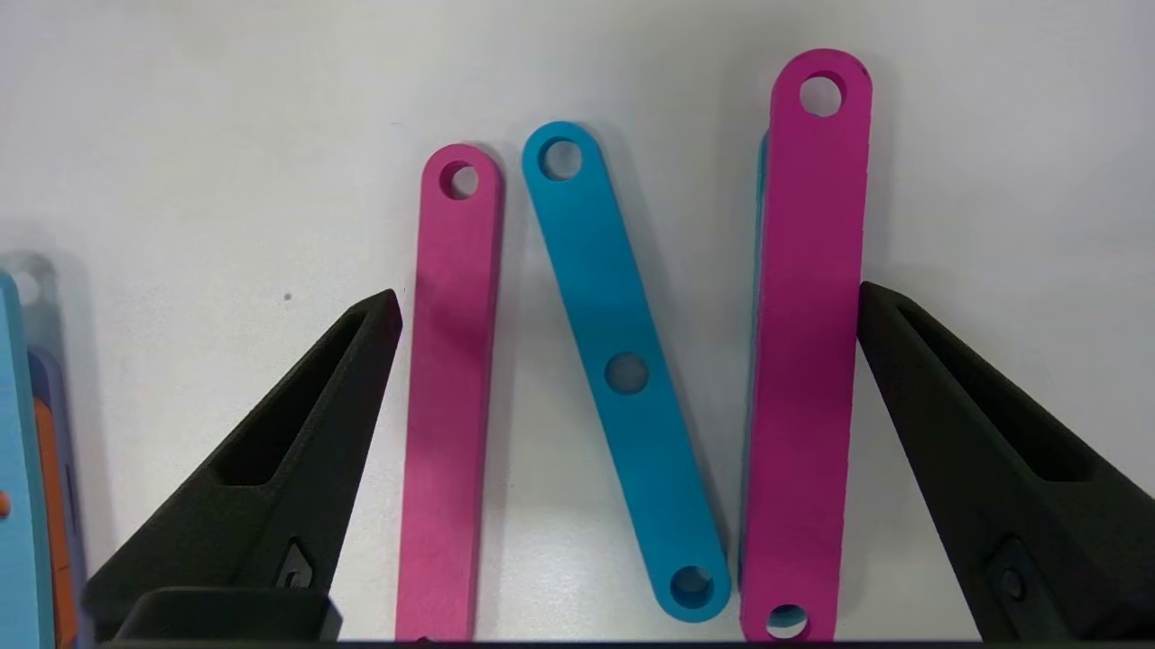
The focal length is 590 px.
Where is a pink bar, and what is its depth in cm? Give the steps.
Pixel: (458, 231)
Edges: (410, 391), (488, 396)
Size in pixels = sqrt((488 - 410)^2 + (396 - 391)^2) = 78 px
Actual size ≈ 1.8 cm
Depth = focal length * actual size / size in pixels = 590 * 1.8 / 78 = 13.6 cm
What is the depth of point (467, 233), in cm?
13.4
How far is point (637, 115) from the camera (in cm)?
13.6
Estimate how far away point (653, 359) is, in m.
0.13
